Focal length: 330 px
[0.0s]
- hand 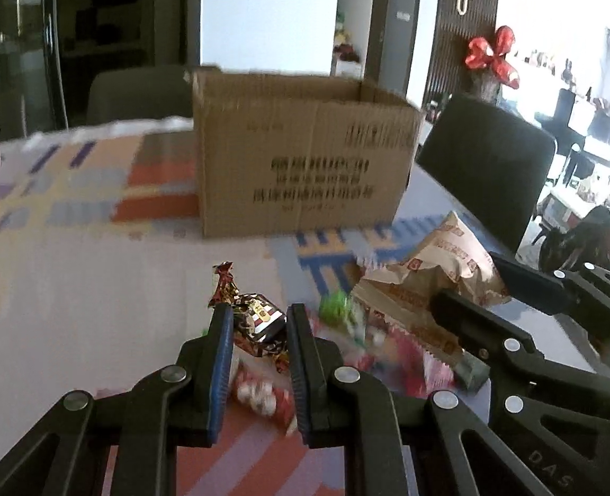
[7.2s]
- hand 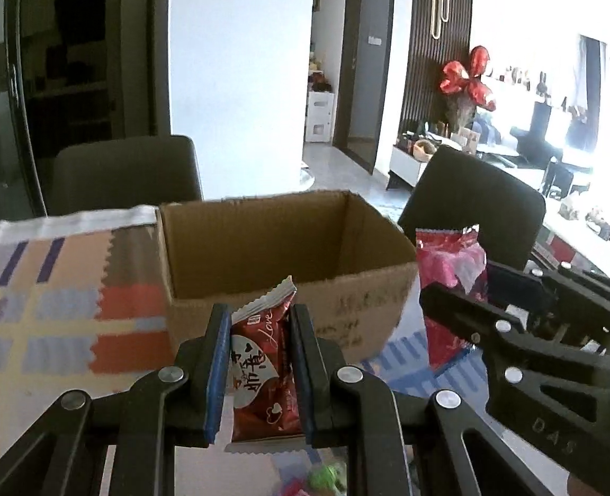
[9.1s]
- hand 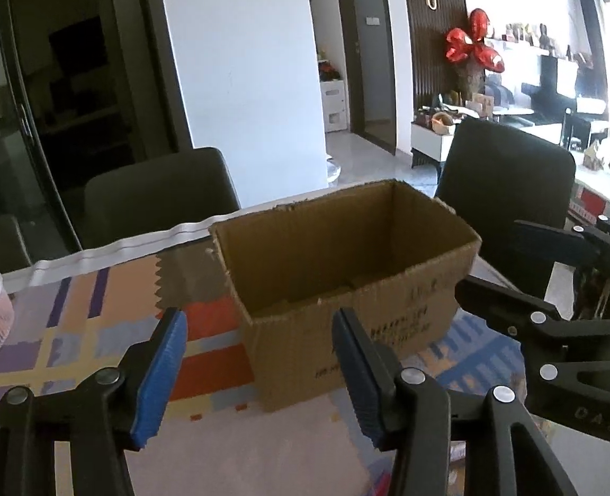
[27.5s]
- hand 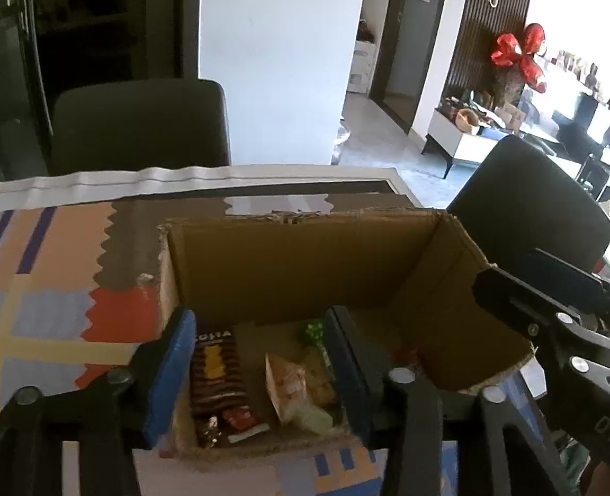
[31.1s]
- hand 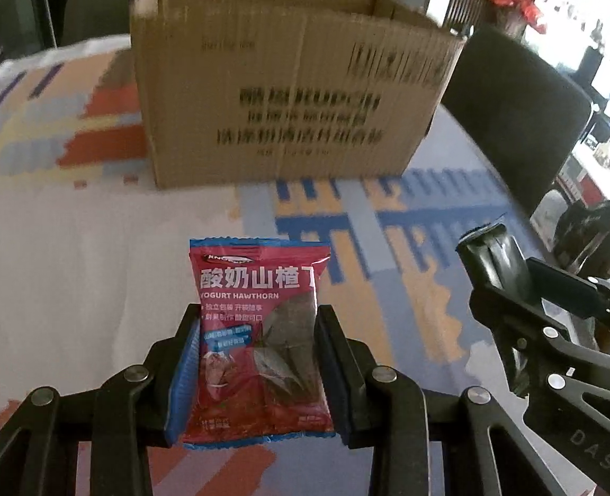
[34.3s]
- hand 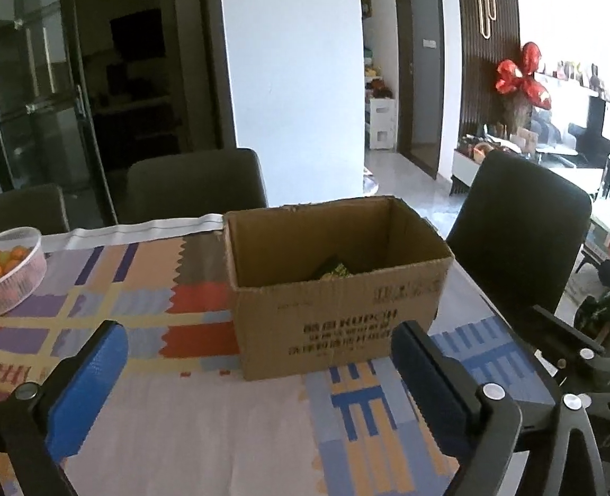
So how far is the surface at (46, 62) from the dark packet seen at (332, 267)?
168.8 cm.
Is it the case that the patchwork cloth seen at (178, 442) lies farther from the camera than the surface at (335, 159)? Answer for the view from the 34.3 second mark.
No.
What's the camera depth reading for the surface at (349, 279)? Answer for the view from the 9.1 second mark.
43.7 cm.
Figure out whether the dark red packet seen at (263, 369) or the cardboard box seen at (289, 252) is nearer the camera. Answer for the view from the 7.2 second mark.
The dark red packet.
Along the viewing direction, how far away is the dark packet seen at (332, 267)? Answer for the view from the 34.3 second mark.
46.2 cm.
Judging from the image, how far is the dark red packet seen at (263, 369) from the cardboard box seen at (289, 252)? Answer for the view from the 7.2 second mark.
30.4 cm.
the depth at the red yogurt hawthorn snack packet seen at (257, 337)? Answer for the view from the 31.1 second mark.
10.4 cm.
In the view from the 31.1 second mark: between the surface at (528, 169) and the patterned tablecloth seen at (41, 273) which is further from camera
The surface at (528, 169).
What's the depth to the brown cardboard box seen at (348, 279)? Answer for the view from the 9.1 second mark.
43.7 cm.
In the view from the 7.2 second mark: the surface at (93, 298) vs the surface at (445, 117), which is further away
The surface at (445, 117).
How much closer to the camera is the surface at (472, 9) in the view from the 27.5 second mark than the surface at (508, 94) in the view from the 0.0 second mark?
82.9 cm.
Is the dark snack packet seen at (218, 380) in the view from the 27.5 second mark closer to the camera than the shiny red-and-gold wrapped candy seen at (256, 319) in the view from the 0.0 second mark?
No.
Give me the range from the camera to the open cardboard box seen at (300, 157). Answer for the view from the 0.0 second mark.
29.2 cm.
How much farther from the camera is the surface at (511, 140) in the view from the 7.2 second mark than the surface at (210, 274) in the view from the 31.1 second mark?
294.7 cm.
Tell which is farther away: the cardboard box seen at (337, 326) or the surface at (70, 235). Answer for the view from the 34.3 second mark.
The surface at (70, 235).
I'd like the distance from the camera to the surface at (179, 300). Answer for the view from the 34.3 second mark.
47.5 cm.
